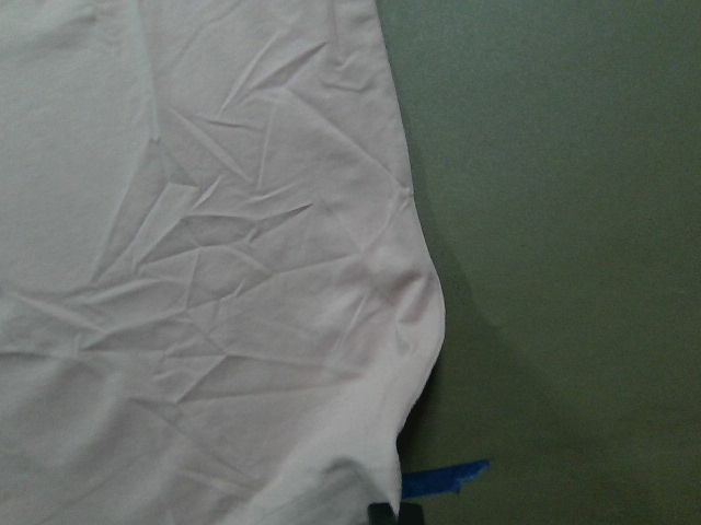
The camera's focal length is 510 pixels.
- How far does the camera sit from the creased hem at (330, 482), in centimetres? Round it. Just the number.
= 19
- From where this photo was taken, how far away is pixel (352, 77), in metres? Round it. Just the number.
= 0.23
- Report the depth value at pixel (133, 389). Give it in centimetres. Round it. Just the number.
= 23
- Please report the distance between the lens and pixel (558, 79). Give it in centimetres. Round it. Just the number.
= 22
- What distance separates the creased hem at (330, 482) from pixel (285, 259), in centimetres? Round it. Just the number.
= 9
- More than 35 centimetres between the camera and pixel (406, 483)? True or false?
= False.
